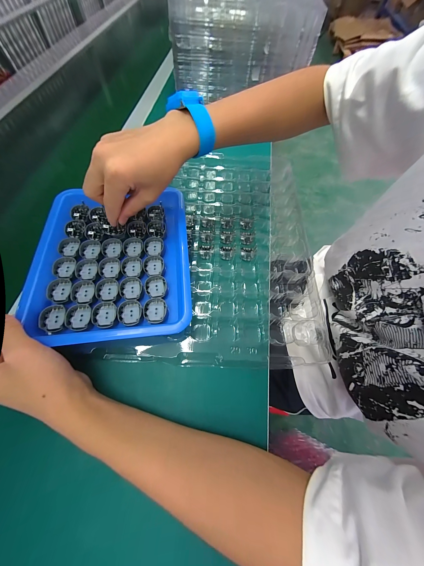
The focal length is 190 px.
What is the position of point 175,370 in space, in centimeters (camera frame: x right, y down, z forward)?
(-4.3, 10.2, 22.5)

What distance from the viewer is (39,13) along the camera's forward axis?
840 millimetres

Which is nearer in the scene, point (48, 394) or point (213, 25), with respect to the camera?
point (48, 394)

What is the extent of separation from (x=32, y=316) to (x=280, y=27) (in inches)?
25.28

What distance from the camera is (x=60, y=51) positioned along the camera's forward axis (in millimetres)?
698

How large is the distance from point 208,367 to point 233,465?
0.089 meters

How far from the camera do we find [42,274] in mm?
216

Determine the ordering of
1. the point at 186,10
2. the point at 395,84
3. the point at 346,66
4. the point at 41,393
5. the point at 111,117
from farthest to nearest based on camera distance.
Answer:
the point at 111,117, the point at 186,10, the point at 346,66, the point at 395,84, the point at 41,393

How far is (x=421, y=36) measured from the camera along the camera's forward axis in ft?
0.562

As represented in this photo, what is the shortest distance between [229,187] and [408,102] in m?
0.235

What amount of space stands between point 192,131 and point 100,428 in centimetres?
29.3

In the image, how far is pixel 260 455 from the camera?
170 mm

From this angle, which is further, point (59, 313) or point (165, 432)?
point (59, 313)

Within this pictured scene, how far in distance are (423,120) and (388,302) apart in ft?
0.657

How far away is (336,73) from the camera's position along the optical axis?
0.223m

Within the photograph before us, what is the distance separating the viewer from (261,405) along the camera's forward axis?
0.214 metres

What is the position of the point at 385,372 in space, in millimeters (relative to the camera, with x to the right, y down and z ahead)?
(194, 100, 214)

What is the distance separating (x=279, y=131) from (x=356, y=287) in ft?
0.832

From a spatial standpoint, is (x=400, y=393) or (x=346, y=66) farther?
(x=346, y=66)

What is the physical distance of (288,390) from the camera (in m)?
0.362

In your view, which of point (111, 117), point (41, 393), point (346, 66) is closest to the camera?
point (41, 393)

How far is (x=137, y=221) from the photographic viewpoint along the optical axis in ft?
0.881

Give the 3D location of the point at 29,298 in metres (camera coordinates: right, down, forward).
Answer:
(-0.193, 0.017, 0.203)
